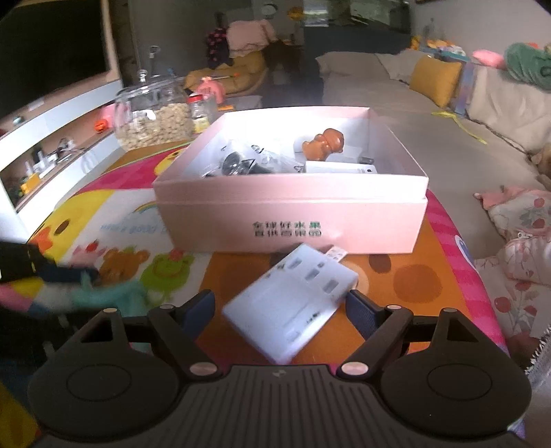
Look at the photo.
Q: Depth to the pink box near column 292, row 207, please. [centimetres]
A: approx. 17.1 centimetres
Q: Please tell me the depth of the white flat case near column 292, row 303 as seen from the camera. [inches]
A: approx. 5.8 inches
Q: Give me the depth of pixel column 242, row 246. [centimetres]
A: approx. 20.0 centimetres
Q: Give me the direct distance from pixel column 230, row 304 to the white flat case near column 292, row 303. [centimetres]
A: approx. 3.8 centimetres
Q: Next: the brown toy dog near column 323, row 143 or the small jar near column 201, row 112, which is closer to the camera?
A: the brown toy dog
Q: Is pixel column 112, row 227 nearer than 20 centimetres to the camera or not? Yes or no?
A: no
